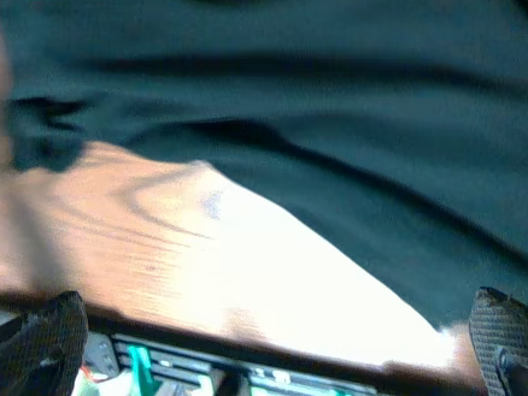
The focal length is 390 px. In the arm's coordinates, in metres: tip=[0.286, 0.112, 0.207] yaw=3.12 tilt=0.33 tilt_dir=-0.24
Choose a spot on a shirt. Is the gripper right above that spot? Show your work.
Shirt: pixel (351, 106)
Going straight down, the gripper lands at: (371, 127)
Gap right in the image ≈ -0.015 m
Gap up in the image ≈ 0.015 m
Image right, in the arm's axes = (cos(yaw), sin(yaw)) = (cos(3.12), sin(3.12)) = (-1.000, 0.022)
Image up, in the arm's axes = (-sin(yaw), cos(yaw)) = (-0.022, -1.000)
Move = gap right * image right + gap up * image up = -0.015 * (-1.000, 0.022) + 0.015 * (-0.022, -1.000) = (0.015, -0.015) m
New position = tip + move = (0.286, 0.112) + (0.015, -0.015) = (0.301, 0.097) m
Distance to move = sqrt(0.015^2 + (-0.015)^2) = 0.021 m
Lined up (within 0.02 m)? 0.021 >= 0.02, so no
